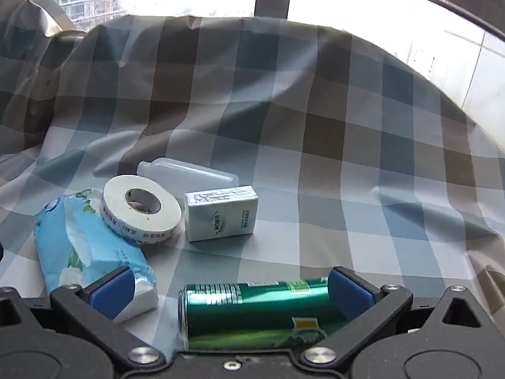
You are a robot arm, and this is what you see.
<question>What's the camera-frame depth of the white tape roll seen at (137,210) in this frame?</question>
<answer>300 millimeters</answer>
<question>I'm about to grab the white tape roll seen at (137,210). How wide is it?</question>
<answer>85 millimeters</answer>
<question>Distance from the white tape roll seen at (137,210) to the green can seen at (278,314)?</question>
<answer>175 millimeters</answer>
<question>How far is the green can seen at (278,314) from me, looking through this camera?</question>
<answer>212 millimeters</answer>
